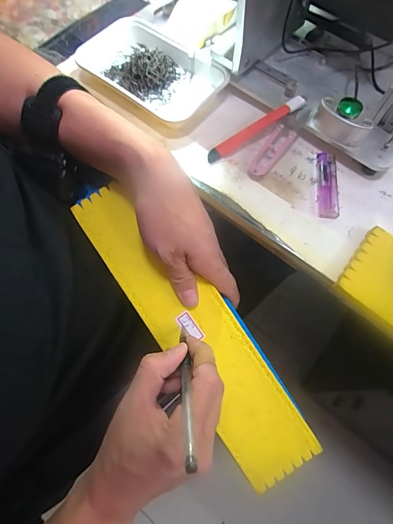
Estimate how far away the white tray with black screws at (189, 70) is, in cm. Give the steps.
Edge pixels: (97, 34), (206, 102)
Real span parallel to the image plane ≈ 15.6 cm
Span in pixels = sqrt((206 - 97)^2 + (102 - 34)^2) = 128 px
Focal length ≈ 310 px
Depth = focal length * real span / span in pixels = 310 * 15.6 / 128 = 37.8 cm
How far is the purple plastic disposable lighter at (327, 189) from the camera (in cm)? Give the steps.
Edge pixels: (324, 152), (328, 218)
Real span parallel to the image plane ≈ 6.9 cm
Span in pixels = sqrt((328 - 324)^2 + (218 - 152)^2) = 66 px
Depth = focal length * real span / span in pixels = 310 * 6.9 / 66 = 32.4 cm
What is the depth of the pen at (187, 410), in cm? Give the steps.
Edge pixels: (183, 330), (191, 474)
Real span parallel to the image plane ≈ 11.7 cm
Span in pixels = sqrt((191 - 183)^2 + (474 - 330)^2) = 144 px
Depth = focal length * real span / span in pixels = 310 * 11.7 / 144 = 25.2 cm
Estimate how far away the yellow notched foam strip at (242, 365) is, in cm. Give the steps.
Edge pixels: (101, 187), (291, 473)
Real span parallel to the image plane ≈ 34.6 cm
Span in pixels = sqrt((291 - 101)^2 + (473 - 187)^2) = 343 px
Depth = focal length * real span / span in pixels = 310 * 34.6 / 343 = 31.3 cm
